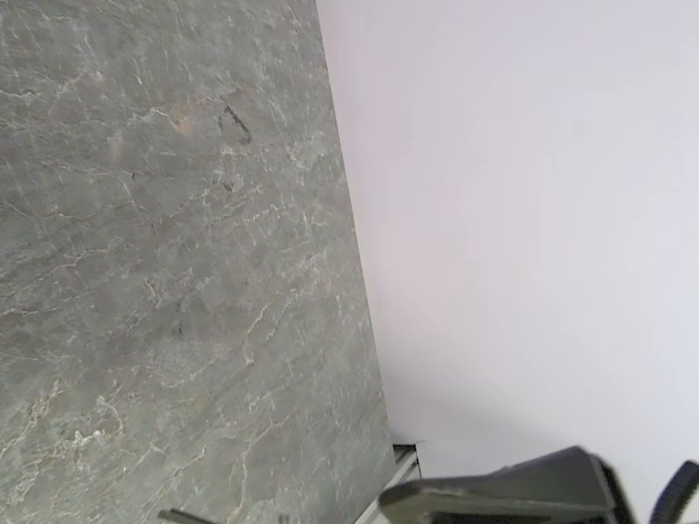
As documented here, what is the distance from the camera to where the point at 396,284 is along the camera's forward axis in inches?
29.02

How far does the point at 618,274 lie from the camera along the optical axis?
0.639 metres

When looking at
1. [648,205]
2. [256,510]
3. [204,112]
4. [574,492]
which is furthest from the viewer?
[648,205]

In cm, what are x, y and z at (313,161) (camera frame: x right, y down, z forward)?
(-4.7, -11.1, 61.5)

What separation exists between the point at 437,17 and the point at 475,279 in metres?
0.319

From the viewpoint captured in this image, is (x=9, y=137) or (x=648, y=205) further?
(x=648, y=205)

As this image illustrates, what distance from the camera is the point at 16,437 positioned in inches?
9.91

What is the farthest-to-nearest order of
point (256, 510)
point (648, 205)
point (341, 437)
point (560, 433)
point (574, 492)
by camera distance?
1. point (560, 433)
2. point (648, 205)
3. point (341, 437)
4. point (256, 510)
5. point (574, 492)

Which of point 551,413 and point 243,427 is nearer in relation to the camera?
point 243,427

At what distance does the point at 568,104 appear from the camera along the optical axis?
2.121 feet

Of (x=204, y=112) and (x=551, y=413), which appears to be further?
(x=551, y=413)

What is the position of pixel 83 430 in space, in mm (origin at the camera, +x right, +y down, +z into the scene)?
(-164, 97, 288)

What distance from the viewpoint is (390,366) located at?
0.751 meters

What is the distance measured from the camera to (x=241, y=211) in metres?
0.471

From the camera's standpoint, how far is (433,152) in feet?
2.315

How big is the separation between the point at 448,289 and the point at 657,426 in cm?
27.7

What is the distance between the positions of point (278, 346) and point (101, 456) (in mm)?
214

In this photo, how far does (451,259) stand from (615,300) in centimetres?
19.0

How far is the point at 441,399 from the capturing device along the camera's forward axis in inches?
28.66

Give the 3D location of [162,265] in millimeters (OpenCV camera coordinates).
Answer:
(-143, 3, 369)

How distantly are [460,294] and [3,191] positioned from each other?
56.1 cm

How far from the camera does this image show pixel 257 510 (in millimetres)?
418

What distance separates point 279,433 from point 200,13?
0.371 metres
